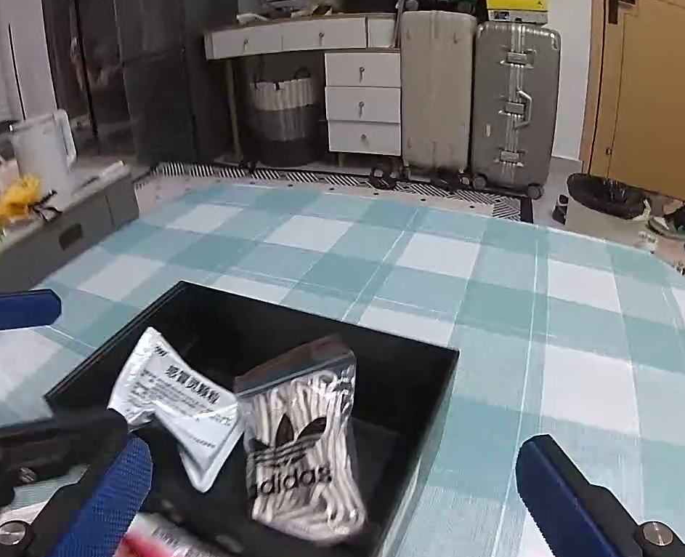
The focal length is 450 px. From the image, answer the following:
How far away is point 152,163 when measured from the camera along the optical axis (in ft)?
7.924

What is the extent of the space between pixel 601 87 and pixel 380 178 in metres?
1.238

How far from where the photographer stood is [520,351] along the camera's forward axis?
1.037 ft

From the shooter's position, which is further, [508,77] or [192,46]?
[192,46]

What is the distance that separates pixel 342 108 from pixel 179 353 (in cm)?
183.7

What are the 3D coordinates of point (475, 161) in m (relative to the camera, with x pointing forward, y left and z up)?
(1.813, -0.567, 0.505)

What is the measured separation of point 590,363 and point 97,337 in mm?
403

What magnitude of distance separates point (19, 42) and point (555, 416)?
367.6 centimetres

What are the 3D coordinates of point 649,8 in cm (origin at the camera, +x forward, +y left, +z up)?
(147.4, -147.2, 134.5)

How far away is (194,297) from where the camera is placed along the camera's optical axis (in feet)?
0.884

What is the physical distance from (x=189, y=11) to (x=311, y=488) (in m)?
2.378

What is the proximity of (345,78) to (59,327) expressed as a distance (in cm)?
177.1

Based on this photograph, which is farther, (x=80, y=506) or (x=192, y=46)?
(x=192, y=46)

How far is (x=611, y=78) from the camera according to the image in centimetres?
175.7

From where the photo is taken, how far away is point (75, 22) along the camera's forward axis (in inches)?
83.64

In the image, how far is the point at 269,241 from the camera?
480 mm

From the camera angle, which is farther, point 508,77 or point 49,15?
point 49,15

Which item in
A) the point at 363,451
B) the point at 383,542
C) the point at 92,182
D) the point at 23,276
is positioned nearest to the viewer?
the point at 383,542

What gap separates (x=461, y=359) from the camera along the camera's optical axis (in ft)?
1.025

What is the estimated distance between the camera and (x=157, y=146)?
2.334 m

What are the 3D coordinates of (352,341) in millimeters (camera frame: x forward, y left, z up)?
(232, -5, -33)

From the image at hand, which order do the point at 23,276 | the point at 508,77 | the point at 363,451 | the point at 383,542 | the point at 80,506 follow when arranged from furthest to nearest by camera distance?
the point at 508,77 → the point at 23,276 → the point at 363,451 → the point at 383,542 → the point at 80,506

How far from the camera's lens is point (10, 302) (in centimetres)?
17.5
